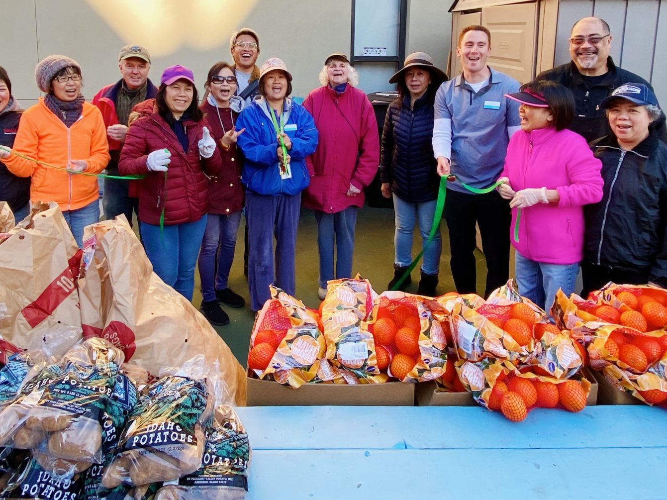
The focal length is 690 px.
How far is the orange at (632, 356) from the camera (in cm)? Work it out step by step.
Edges: (618, 346), (647, 365)
Actual size ≈ 11.1 cm
Size in the image = √((647 − 618)² + (365 − 346)²) = 35 px
Depth = focal length × actual size / size in the image = 690 × 11.1 / 35 = 218.8 cm
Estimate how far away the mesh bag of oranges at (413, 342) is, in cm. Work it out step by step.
Edges: (408, 293), (408, 382)
Actual size ≈ 29.0 cm
Size in the image = 382 − 293 = 89 px
Depth = focal length × actual size / size in the image = 690 × 29.0 / 89 = 224.8 cm
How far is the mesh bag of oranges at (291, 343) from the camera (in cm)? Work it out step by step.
Edges: (291, 295), (292, 387)
Actual size ≈ 29.7 cm
Size in the image = √((292 − 291)² + (387 − 295)²) = 92 px
Depth = focal length × actual size / size in the image = 690 × 29.7 / 92 = 222.8 cm
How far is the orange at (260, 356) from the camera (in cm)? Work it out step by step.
Edges: (266, 342), (255, 369)
Actual size ≈ 9.4 cm
Size in the image = √((266 − 255)² + (369 − 342)²) = 29 px
Depth = focal length × actual size / size in the image = 690 × 9.4 / 29 = 223.7 cm
